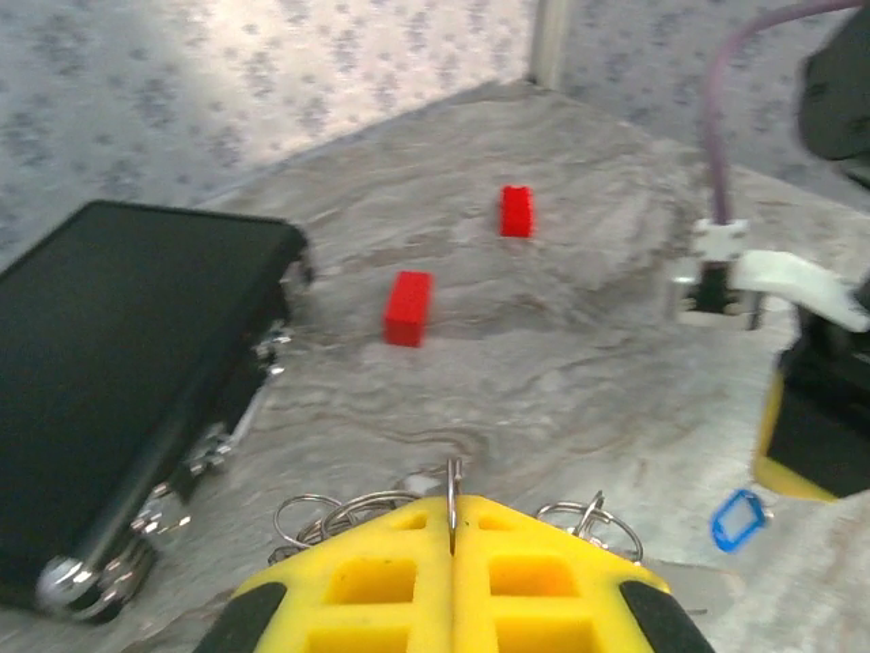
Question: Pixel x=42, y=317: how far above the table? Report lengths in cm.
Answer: 6.8

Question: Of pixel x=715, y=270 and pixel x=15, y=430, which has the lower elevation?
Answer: pixel x=15, y=430

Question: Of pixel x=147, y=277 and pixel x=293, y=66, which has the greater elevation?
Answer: pixel x=293, y=66

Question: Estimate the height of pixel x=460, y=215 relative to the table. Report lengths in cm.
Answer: 0.0

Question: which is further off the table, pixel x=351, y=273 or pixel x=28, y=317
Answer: pixel x=28, y=317

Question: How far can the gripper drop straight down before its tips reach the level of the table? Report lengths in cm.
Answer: 22.9

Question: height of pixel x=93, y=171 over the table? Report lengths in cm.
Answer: 5.3

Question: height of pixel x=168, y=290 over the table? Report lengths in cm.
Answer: 6.8

